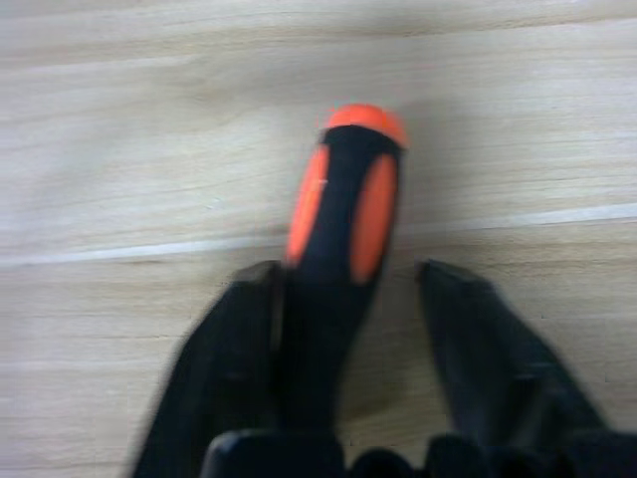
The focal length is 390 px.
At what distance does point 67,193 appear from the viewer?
0.124 meters

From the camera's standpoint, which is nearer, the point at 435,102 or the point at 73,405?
the point at 73,405

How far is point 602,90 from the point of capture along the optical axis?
12.7 centimetres

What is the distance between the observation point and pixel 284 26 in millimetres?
140

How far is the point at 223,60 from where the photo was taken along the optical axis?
138 mm

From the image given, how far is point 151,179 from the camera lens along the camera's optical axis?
0.125 meters

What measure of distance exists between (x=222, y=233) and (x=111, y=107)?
63 mm

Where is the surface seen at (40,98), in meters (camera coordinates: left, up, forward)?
(0.098, 0.051, 0.137)

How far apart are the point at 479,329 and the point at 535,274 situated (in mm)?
45

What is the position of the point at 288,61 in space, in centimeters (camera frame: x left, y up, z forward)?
(1.1, 6.3, 13.6)

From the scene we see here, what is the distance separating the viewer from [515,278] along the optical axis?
0.357ft

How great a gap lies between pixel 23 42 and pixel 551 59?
0.190 metres

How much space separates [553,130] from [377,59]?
6.2 cm

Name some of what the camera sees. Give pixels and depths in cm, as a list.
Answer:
- screwdriver [342,194]: 9.3 cm

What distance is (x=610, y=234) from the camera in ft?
0.364

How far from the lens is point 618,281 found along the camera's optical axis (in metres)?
0.106

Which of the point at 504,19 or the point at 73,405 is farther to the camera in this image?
the point at 504,19
